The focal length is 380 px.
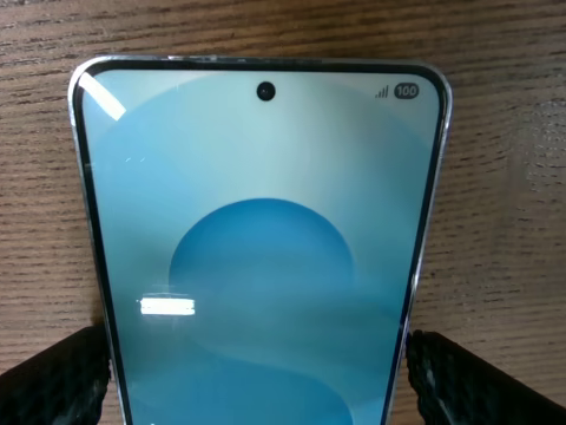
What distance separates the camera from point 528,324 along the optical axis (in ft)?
0.36

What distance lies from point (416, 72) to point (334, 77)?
0.053 ft

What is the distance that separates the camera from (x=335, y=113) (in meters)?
0.07

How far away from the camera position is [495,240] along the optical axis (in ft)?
0.33

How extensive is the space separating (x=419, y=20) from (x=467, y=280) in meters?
0.07

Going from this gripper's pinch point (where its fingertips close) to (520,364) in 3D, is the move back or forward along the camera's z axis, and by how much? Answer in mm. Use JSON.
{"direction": "forward", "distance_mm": 21}

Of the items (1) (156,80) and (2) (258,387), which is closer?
(1) (156,80)

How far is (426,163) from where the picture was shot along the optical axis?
0.08 metres

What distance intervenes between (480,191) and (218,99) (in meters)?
0.07

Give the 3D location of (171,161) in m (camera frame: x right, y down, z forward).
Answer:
(-0.022, -0.010, 0.074)

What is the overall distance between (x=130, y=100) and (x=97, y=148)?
0.038ft

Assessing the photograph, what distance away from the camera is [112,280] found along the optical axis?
82mm

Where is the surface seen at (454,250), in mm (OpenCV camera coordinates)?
(44, 10, 99)

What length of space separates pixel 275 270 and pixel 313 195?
0.062 feet

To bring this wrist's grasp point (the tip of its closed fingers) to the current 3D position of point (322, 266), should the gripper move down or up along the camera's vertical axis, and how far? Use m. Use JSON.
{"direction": "up", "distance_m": 0.022}

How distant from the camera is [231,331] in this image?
90mm

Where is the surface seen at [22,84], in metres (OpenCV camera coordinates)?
(-0.053, -0.026, 0.074)

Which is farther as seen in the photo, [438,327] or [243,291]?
[438,327]

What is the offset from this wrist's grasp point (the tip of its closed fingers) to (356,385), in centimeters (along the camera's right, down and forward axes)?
(2.4, 1.1, 0.4)

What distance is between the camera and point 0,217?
0.08 m

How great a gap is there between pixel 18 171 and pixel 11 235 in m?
0.02

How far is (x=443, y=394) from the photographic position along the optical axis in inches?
3.44

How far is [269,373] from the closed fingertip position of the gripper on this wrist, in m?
0.007

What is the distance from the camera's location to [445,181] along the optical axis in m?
0.09
